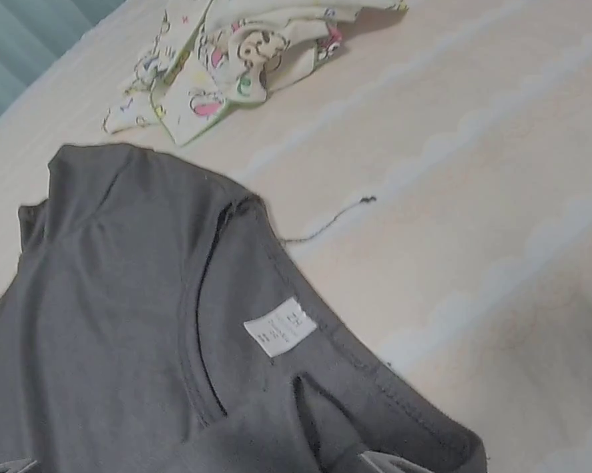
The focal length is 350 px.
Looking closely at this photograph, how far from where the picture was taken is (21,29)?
98.6 cm

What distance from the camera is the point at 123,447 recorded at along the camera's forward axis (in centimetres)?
14.9

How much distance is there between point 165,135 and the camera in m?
0.313

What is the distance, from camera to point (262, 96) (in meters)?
0.280

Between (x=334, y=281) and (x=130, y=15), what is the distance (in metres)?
0.914

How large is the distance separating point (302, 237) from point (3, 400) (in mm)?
263

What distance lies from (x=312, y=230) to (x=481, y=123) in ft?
0.400

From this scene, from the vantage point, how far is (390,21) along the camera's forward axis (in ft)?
0.980

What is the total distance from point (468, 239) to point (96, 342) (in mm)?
227

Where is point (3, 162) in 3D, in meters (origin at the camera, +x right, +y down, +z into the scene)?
(-0.571, -0.176, 0.534)

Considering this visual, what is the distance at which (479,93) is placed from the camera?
218mm

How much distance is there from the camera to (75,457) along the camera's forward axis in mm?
150

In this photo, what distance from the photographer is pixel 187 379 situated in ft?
0.520

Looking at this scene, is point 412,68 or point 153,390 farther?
point 412,68

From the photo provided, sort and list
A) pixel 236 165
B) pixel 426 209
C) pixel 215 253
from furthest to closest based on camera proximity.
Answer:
pixel 236 165
pixel 215 253
pixel 426 209

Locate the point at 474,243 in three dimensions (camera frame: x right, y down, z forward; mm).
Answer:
(86, 1, 167)

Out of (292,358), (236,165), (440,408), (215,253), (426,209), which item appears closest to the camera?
(440,408)

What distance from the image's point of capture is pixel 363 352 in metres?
0.152

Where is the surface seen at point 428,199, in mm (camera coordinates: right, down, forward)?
(70, -20, 187)

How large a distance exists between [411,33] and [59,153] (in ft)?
1.260

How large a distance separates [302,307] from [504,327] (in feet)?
0.302

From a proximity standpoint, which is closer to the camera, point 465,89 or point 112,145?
point 465,89

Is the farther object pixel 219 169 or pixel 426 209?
pixel 219 169
